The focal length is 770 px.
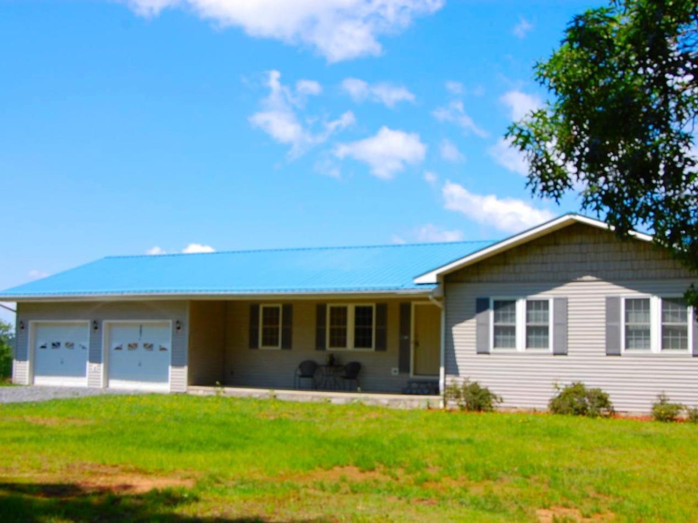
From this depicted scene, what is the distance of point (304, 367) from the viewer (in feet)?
64.0

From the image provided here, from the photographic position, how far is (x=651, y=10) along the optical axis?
633 centimetres

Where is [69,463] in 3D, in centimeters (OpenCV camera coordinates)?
(-331, 240, 927)

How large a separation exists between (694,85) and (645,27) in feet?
2.77

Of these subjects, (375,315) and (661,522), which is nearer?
(661,522)

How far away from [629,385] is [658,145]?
9.51m

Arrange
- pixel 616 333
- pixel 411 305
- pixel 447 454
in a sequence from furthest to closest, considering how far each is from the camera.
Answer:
pixel 411 305, pixel 616 333, pixel 447 454

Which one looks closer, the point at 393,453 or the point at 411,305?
the point at 393,453

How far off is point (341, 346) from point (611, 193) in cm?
1315

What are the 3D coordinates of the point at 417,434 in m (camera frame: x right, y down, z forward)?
(1.09, 2.72, 12.11)

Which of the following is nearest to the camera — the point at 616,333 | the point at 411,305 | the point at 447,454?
the point at 447,454

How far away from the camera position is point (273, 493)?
7.83 m

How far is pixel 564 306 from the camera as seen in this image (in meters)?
15.7

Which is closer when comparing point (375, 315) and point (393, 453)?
point (393, 453)

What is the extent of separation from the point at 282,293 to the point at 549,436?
8.10m

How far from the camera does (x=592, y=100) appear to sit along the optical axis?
6.62 meters

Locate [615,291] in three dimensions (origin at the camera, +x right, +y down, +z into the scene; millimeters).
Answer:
(5347, 601, 15300)

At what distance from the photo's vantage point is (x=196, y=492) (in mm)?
7832

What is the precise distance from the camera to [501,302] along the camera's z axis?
53.7ft

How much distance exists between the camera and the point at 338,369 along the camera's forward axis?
19353mm

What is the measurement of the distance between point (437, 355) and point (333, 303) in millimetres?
2965

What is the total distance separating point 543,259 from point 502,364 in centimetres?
241

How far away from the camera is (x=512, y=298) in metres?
16.3
